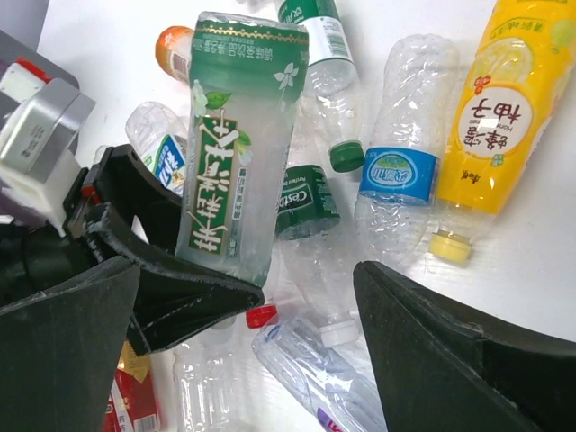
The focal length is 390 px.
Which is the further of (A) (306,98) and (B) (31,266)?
(A) (306,98)

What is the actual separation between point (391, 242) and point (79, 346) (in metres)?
0.28

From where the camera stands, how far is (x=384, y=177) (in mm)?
333

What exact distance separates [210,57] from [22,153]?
0.10 meters

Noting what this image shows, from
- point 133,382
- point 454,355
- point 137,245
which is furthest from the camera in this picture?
point 133,382

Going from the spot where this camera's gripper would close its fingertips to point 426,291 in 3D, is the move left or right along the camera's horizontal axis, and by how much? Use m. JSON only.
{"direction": "right", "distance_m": 0.054}

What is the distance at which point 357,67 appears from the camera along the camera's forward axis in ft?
1.40

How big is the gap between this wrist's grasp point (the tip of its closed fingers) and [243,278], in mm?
100

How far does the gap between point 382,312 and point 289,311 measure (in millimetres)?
291

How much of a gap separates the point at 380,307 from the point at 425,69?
28.0 centimetres

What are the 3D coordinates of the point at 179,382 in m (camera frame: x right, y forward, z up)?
(-0.129, 0.449, -0.198)

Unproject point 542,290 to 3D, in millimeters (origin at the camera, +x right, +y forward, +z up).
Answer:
(200, 325, -59)

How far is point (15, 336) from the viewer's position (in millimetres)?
70

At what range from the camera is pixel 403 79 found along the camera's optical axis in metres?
0.34

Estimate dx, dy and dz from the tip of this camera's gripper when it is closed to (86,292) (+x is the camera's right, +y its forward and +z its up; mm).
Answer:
(-37, -49, -3)

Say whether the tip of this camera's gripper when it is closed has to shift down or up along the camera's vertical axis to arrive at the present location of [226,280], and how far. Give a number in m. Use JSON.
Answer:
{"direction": "down", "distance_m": 0.022}

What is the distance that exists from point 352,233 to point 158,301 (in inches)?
8.74

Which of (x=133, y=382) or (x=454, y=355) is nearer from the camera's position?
(x=454, y=355)

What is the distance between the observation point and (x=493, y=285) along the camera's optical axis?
1.112 feet

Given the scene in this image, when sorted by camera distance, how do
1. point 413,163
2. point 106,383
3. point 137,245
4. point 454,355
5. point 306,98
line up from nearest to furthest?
point 454,355
point 106,383
point 137,245
point 413,163
point 306,98

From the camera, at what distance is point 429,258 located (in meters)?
0.36

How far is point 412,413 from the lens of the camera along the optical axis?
9.9 cm

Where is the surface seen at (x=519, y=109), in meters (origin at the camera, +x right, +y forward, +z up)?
(0.169, 0.299, 0.078)

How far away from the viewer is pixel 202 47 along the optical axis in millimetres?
188

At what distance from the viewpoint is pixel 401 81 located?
345mm

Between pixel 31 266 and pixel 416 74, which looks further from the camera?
pixel 416 74
